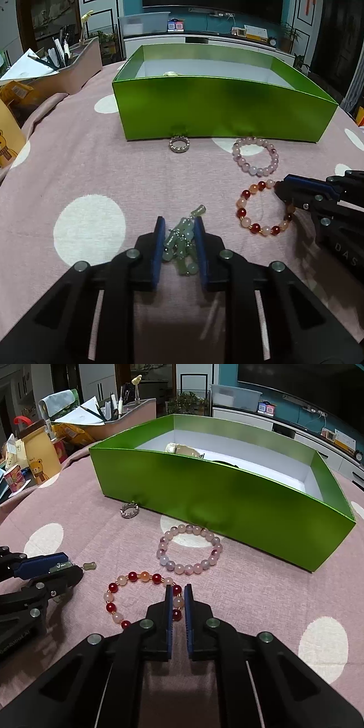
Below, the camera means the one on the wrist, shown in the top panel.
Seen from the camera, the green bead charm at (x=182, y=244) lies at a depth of 118 millimeters.
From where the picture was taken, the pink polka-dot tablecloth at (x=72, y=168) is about 161 millimeters away.
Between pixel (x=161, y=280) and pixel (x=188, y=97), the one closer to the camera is pixel (x=161, y=280).
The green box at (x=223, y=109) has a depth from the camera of 158 millimeters.
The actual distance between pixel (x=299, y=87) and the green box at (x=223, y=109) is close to 191 millimeters.
